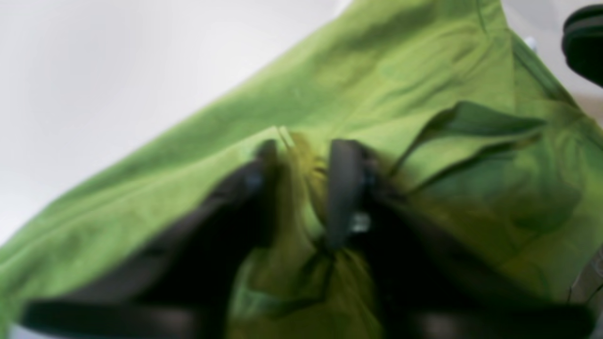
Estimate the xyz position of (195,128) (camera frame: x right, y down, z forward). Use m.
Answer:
(-0.053, -0.021, 0.121)

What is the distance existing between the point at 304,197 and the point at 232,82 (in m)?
0.079

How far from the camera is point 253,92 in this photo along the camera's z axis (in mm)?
128

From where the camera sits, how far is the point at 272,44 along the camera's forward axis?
153 millimetres

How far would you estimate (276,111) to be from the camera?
0.132 meters

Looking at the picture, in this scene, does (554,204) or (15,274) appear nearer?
(15,274)

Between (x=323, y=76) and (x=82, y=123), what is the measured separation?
12.5cm

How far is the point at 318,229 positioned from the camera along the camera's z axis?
112mm

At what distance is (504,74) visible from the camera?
154 mm

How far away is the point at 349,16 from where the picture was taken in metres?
0.145

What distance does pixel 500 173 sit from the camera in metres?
0.138

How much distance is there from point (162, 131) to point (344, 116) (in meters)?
0.092

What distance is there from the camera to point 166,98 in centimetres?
13.6

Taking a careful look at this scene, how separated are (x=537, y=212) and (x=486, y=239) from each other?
33 millimetres

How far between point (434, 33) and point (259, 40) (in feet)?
0.357

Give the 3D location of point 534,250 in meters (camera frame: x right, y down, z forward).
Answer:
(0.118, 0.041, 0.131)

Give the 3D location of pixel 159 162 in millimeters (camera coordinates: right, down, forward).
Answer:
(-69, -4, 119)

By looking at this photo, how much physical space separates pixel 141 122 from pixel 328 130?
3.80 inches

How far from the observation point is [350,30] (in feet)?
0.473
